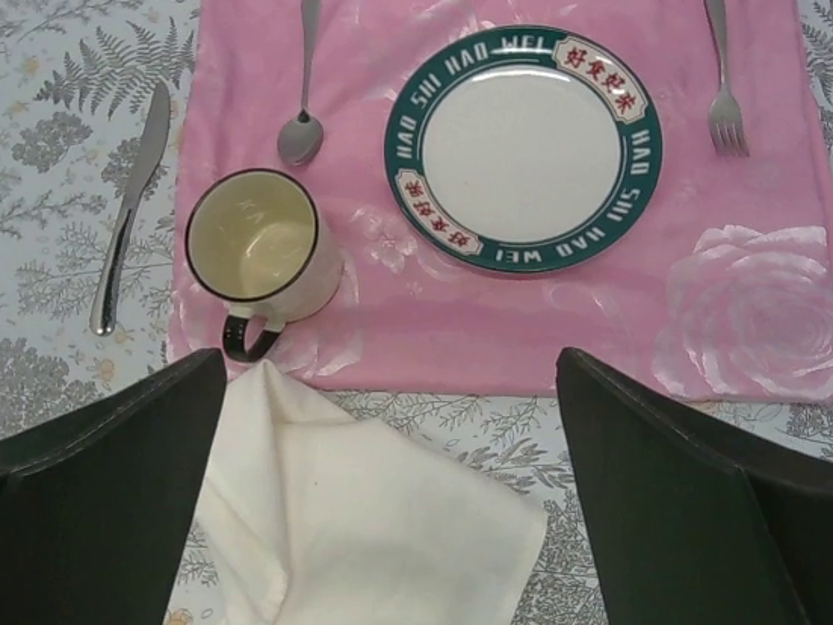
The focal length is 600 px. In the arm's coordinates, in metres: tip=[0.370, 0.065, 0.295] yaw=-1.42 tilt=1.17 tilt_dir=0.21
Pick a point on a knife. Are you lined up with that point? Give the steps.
Knife: pixel (159, 114)
Spot straight below the gripper: (448, 430)
Offset right in the picture: about -0.243 m
Offset up in the picture: about 0.266 m
Picture right, in the arm's axes = (cos(yaw), sin(yaw)) = (cos(-1.42), sin(-1.42)) = (0.150, -0.989)
Picture up, in the arm's axes = (-sin(yaw), cos(yaw)) = (0.989, 0.150)
Move = offset right * picture right + offset up * picture up = -0.243 * (0.150, -0.989) + 0.266 * (0.989, 0.150) = (0.227, 0.280) m
Target = tip + move = (0.370, 0.065) + (0.227, 0.280) = (0.597, 0.345) m
Distance to move = sqrt(0.227^2 + 0.280^2) = 0.360 m
Lined up (within 0.02 m)? 0.360 >= 0.02, so no
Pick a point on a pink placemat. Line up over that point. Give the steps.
Pink placemat: pixel (720, 298)
Spot straight below the gripper: (448, 430)
Offset right in the picture: about 0.188 m
Offset up in the picture: about 0.085 m
Picture right, in the arm's axes = (cos(yaw), sin(yaw)) = (cos(-1.42), sin(-1.42)) = (0.150, -0.989)
Picture up, in the arm's axes = (-sin(yaw), cos(yaw)) = (0.989, 0.150)
Move = offset right * picture right + offset up * picture up = 0.188 * (0.150, -0.989) + 0.085 * (0.989, 0.150) = (0.112, -0.173) m
Target = tip + move = (0.370, 0.065) + (0.112, -0.173) = (0.482, -0.108) m
Distance to move = sqrt(0.112^2 + (-0.173)^2) = 0.206 m
Lined up before moving (within 0.02 m)? 0.206 >= 0.02, so no
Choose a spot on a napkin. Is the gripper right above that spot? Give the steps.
Napkin: pixel (354, 536)
Spot straight below the gripper: (448, 430)
Offset right in the picture: about -0.057 m
Offset up in the picture: about -0.066 m
Picture right, in the arm's axes = (cos(yaw), sin(yaw)) = (cos(-1.42), sin(-1.42)) = (0.150, -0.989)
Picture up, in the arm's axes = (-sin(yaw), cos(yaw)) = (0.989, 0.150)
Move = offset right * picture right + offset up * picture up = -0.057 * (0.150, -0.989) + (-0.066) * (0.989, 0.150) = (-0.074, 0.046) m
Target = tip + move = (0.370, 0.065) + (-0.074, 0.046) = (0.296, 0.111) m
Distance to move = sqrt((-0.074)^2 + 0.046^2) = 0.087 m
Lined up (within 0.02 m)? 0.087 >= 0.02, so no
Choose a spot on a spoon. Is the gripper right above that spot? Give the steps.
Spoon: pixel (300, 136)
Spot straight below the gripper: (448, 430)
Offset right in the picture: about -0.111 m
Offset up in the picture: about 0.227 m
Picture right, in the arm's axes = (cos(yaw), sin(yaw)) = (cos(-1.42), sin(-1.42)) = (0.150, -0.989)
Picture up, in the arm's axes = (-sin(yaw), cos(yaw)) = (0.989, 0.150)
Move = offset right * picture right + offset up * picture up = -0.111 * (0.150, -0.989) + 0.227 * (0.989, 0.150) = (0.208, 0.144) m
Target = tip + move = (0.370, 0.065) + (0.208, 0.144) = (0.578, 0.209) m
Distance to move = sqrt(0.208^2 + 0.144^2) = 0.253 m
Lined up (within 0.02 m)? 0.253 >= 0.02, so no
